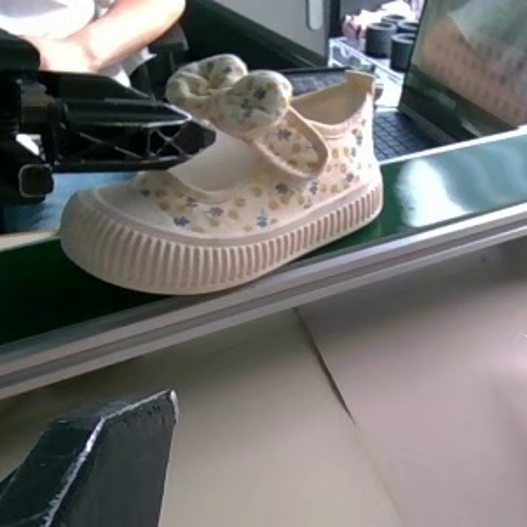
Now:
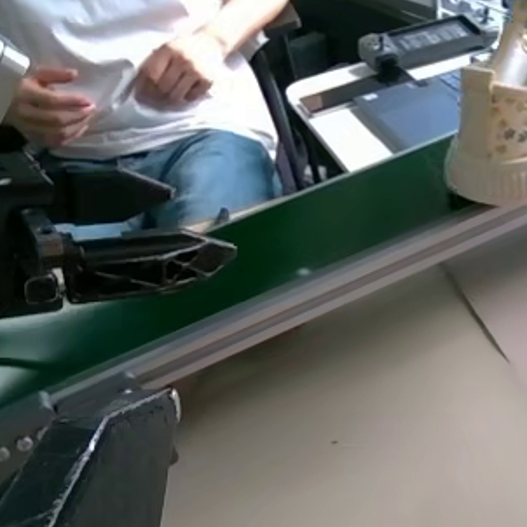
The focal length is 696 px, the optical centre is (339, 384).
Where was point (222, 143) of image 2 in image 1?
hidden
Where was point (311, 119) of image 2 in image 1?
hidden
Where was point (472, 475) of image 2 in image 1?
out of view
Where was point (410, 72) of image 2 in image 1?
hidden
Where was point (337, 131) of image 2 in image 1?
hidden
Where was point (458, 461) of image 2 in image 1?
[286, 525]
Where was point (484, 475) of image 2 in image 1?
out of view
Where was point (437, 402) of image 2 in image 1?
[272, 457]
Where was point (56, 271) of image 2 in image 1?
moved
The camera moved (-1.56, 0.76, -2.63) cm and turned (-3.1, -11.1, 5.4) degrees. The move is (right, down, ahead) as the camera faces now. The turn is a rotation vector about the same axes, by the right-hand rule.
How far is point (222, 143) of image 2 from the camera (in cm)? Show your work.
Same point in image 1: hidden, so can't triangulate
Depth ≈ 90.9 cm
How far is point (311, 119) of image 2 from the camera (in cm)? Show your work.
Same point in image 1: hidden, so can't triangulate
Depth ≈ 84.5 cm
